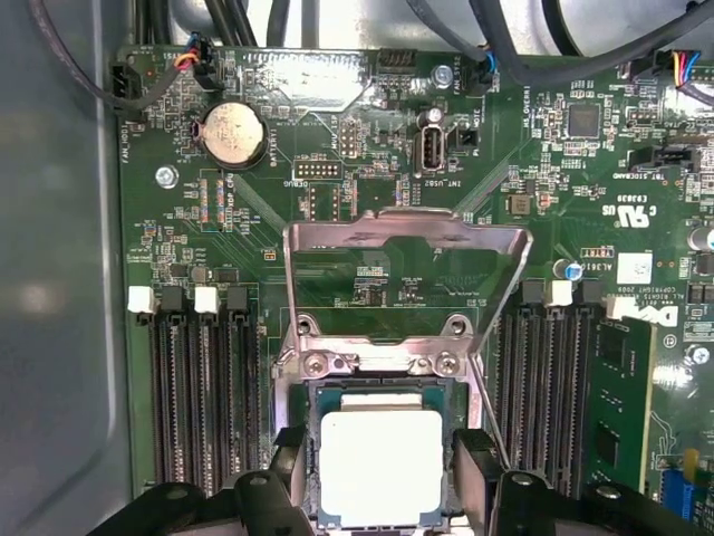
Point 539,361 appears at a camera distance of 16.3 cm.
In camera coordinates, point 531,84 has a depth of 14.4 cm.
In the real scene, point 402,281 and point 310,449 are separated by 6.9 cm, point to point.
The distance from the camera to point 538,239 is 16.2 cm.
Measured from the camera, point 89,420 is 14.0 cm away.
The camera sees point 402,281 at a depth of 16.1 cm.
